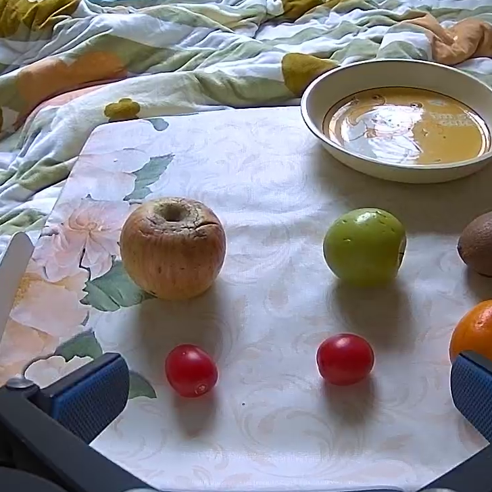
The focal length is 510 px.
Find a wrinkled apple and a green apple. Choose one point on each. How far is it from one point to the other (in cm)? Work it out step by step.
Wrinkled apple: at (174, 247), depth ≈ 30.3 cm
Green apple: at (365, 245), depth ≈ 31.3 cm
Gap across the image ≈ 11.8 cm
Depth gap = 31.3 - 30.3 = 1.0 cm
Straight-line distance = √(gap across the image² + depth gap²) = √(11.8² + 1.0²) = 11.8 cm
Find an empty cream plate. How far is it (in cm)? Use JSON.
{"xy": [409, 129], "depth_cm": 46.3}
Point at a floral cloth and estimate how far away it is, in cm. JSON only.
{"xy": [277, 190], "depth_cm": 41.9}
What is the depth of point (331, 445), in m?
0.264
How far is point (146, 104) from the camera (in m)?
0.843
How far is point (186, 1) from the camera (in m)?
1.240
